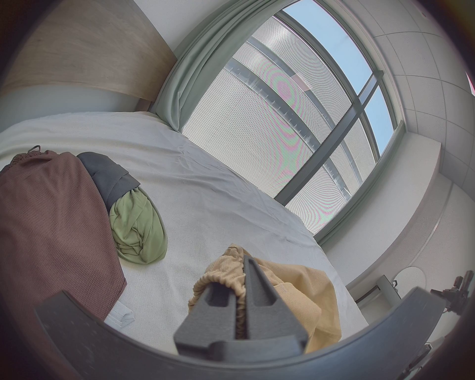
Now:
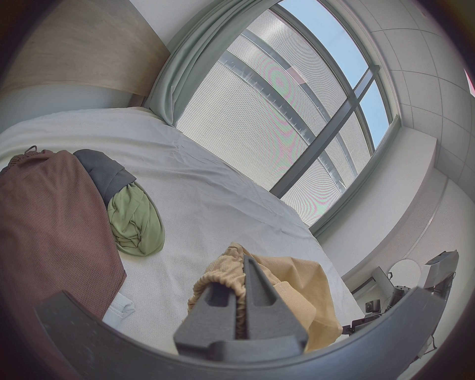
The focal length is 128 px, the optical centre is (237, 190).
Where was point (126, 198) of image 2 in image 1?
[129, 203]
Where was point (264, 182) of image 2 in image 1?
[268, 189]
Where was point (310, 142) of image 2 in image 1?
[315, 149]
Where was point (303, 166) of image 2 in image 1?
[308, 173]
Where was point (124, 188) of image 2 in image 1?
[127, 193]
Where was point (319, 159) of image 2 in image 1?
[324, 166]
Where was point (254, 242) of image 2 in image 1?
[259, 251]
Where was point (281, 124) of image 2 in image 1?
[286, 131]
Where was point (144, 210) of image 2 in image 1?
[147, 217]
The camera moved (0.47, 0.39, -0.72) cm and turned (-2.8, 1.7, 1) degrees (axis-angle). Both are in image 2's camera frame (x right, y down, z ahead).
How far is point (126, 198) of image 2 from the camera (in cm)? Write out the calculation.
In image 1: (129, 203)
Lens distortion: too large to triangulate
Depth by eye ≈ 18.6 cm
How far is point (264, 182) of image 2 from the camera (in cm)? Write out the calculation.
In image 1: (268, 189)
Lens distortion: small
Without the rotation = (268, 189) rotated by (2.8, -1.7, -1) degrees = (264, 182)
Disparity in x = 264 - 264 = 0 px, too small to triangulate
Depth by eye ≈ 148.7 cm
